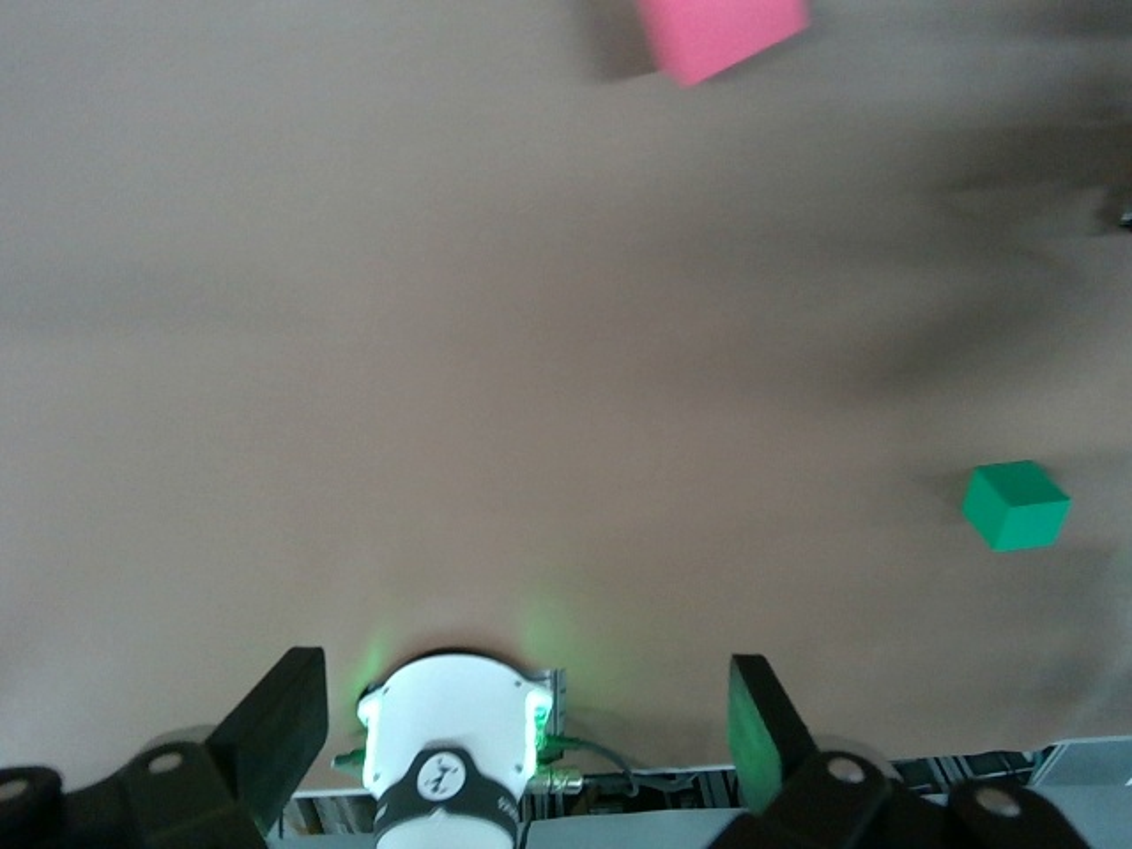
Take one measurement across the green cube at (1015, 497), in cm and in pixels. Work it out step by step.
Actual size ≈ 6.8 cm
Edges: (1011, 464), (1022, 548)
Size in pixels = sqrt((1022 - 1011)^2 + (548 - 464)^2) = 85 px
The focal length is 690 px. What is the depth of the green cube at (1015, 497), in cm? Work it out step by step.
Depth = focal length * actual size / size in pixels = 690 * 6.8 / 85 = 55.2 cm
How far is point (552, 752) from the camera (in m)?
0.71
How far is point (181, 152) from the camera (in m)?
0.37
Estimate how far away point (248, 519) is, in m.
0.53
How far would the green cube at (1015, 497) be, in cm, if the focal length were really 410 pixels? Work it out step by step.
Depth = focal length * actual size / size in pixels = 410 * 6.8 / 85 = 32.8 cm
